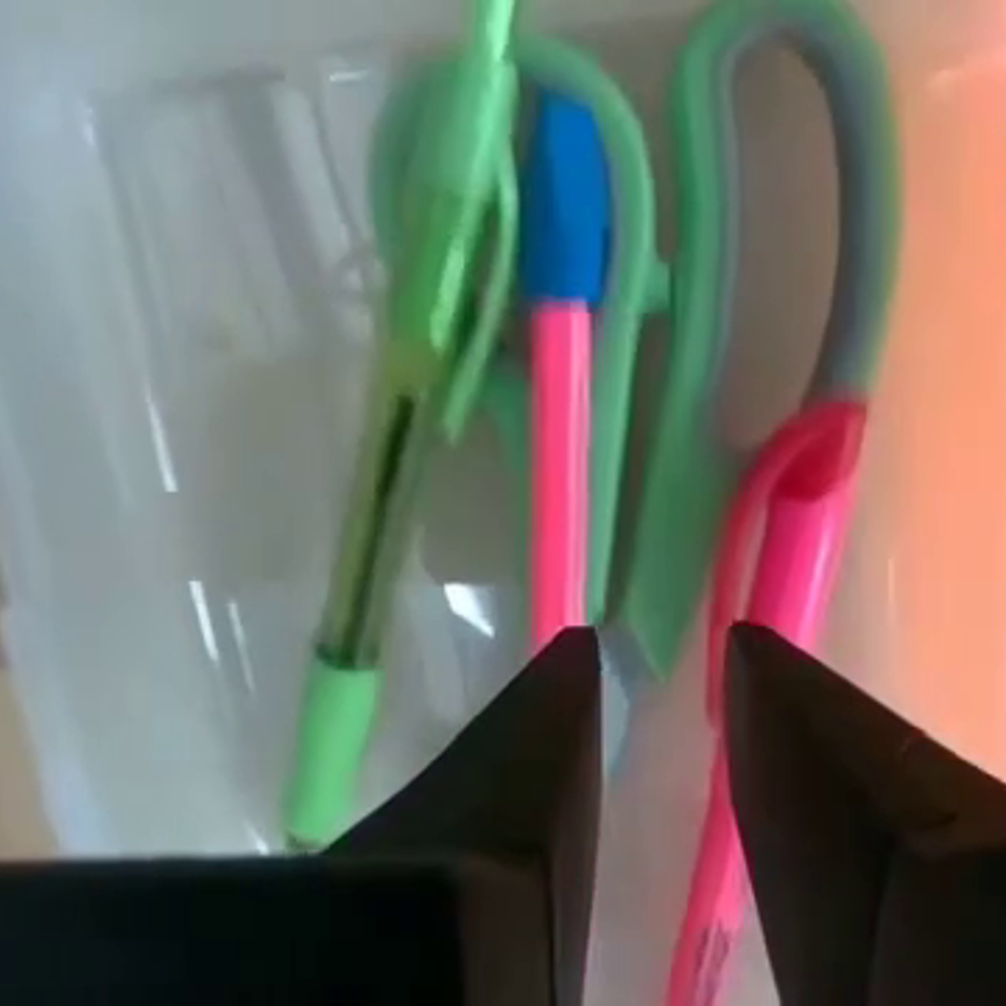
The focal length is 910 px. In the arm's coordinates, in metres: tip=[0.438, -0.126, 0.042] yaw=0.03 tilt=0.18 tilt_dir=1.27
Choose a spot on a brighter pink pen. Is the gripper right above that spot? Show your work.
Brighter pink pen: at (764, 599)
Going straight down, the gripper lands at: (628, 594)
Offset right in the picture ≈ 0.018 m
Offset up in the picture ≈ 0.001 m
Picture right, in the arm's axes = (cos(yaw), sin(yaw)) = (cos(0.03), sin(0.03)) = (1.000, 0.030)
Picture up, in the arm's axes = (-sin(yaw), cos(yaw)) = (-0.030, 1.000)
Move = offset right × picture right + offset up × picture up = 0.018 × (1.000, 0.030) + 0.001 × (-0.030, 1.000) = (0.018, 0.002) m
Target = tip + move = (0.438, -0.126) + (0.018, 0.002) = (0.456, -0.124) m
Length of the move = √(0.018² + 0.002²) = 0.018 m
Lined up (within 0.02 m)? 0.018 < 0.02, so yes
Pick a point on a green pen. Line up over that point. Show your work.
Green pen: at (392, 420)
Going straight down, the gripper lands at: (628, 594)
Offset right in the picture ≈ -0.033 m
Offset up in the picture ≈ 0.027 m
Picture right, in the arm's axes = (cos(yaw), sin(yaw)) = (cos(0.03), sin(0.03)) = (1.000, 0.030)
Picture up, in the arm's axes = (-sin(yaw), cos(yaw)) = (-0.030, 1.000)
Move = offset right × picture right + offset up × picture up = -0.033 × (1.000, 0.030) + 0.027 × (-0.030, 1.000) = (-0.034, 0.026) m
Target = tip + move = (0.438, -0.126) + (-0.034, 0.026) = (0.404, -0.100) m
Length of the move = √((-0.034)² + 0.026²) = 0.043 m
Lined up before the move (within 0.02 m)? 0.043 ≥ 0.02, so no
